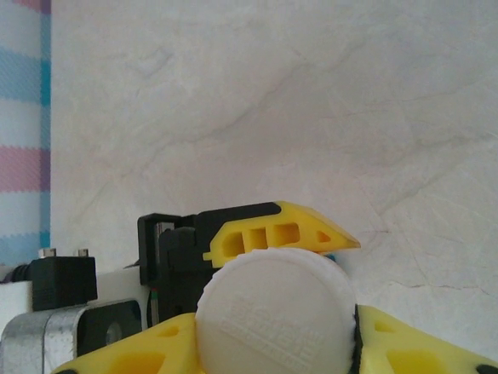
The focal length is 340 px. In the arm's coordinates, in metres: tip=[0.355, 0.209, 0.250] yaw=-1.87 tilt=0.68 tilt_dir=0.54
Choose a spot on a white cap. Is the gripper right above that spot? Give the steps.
White cap: at (275, 311)
Where the gripper would land: (273, 331)
Gap right in the image ≈ 0.007 m
Gap up in the image ≈ 0.009 m
Image right, in the arm's axes = (cos(yaw), sin(yaw)) = (cos(-1.87), sin(-1.87)) = (-0.295, -0.956)
Image up, in the arm's axes = (-sin(yaw), cos(yaw)) = (0.956, -0.295)
Move = gap right · image right + gap up · image up = 0.007 · (-0.295, -0.956) + 0.009 · (0.956, -0.295) = (0.007, -0.009) m
Target = tip + move = (0.355, 0.209) + (0.007, -0.009) = (0.362, 0.200) m
Length of the move = √(0.007² + (-0.009)²) = 0.011 m
Lined up (within 0.02 m)? 0.011 < 0.02, so yes
